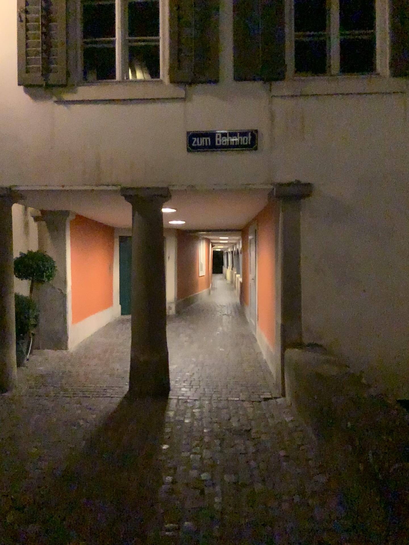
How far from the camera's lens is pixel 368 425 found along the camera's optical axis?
2.66m

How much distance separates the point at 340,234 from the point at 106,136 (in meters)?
2.71

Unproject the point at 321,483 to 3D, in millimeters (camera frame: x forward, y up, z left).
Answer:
(2994, -1442, -785)

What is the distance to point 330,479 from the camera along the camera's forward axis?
291cm

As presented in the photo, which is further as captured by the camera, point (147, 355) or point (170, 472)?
point (147, 355)

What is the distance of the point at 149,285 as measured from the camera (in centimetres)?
486

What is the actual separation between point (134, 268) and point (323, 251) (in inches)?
80.9

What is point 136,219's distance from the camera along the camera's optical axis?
194 inches

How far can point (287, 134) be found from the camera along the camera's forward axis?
4770mm

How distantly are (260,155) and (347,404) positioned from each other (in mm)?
2784

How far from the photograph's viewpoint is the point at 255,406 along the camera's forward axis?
446 centimetres

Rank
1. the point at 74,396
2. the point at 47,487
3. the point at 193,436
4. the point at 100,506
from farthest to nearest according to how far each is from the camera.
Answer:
1. the point at 74,396
2. the point at 193,436
3. the point at 47,487
4. the point at 100,506

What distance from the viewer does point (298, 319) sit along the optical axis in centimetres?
480

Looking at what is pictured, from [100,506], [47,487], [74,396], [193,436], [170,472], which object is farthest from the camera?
[74,396]

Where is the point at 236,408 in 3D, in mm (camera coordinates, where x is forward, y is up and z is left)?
(4383, -1385, -320)

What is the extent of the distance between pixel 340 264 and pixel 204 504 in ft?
9.46

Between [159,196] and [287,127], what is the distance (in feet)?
5.07

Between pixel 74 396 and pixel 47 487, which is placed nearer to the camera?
pixel 47 487

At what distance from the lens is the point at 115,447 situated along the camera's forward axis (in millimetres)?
3531

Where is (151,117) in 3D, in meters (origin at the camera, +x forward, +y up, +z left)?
(4.80, 1.60, 0.56)

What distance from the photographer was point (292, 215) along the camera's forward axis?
4758 millimetres

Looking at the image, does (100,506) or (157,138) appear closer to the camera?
(100,506)

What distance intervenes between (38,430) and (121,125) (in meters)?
3.12
